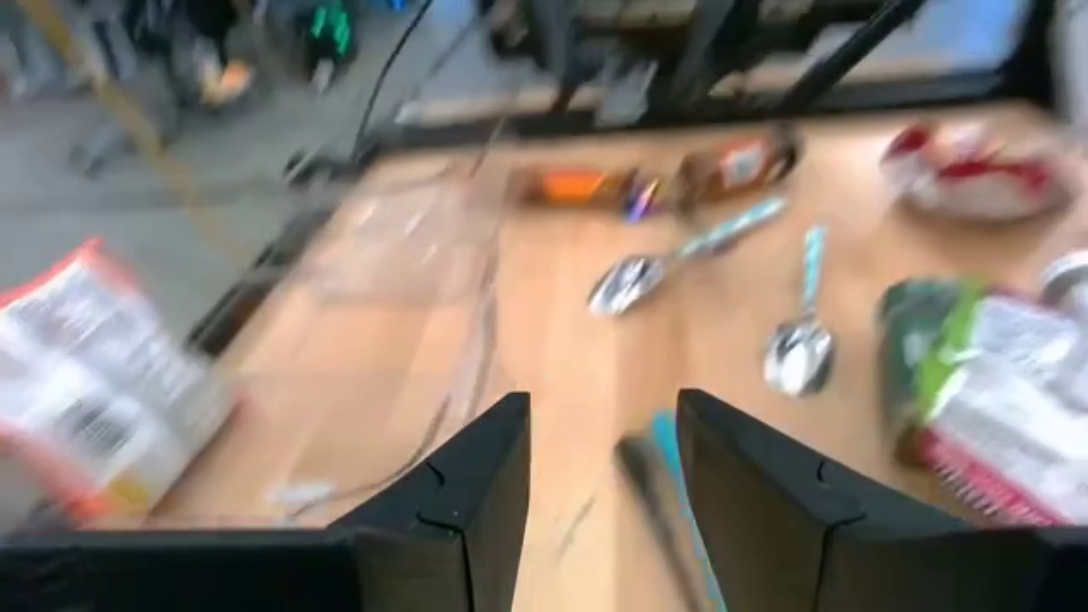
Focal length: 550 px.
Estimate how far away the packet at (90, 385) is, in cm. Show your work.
Real size: about 12.2 cm
Edges: (9, 292), (172, 481)
Size in pixels = sqrt((172 - 9)^2 + (481 - 292)^2) = 250 px
Depth = focal length * real size / size in pixels = 550 * 12.2 / 250 = 26.8 cm
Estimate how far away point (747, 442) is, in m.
0.080
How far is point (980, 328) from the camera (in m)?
0.243
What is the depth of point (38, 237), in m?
2.618
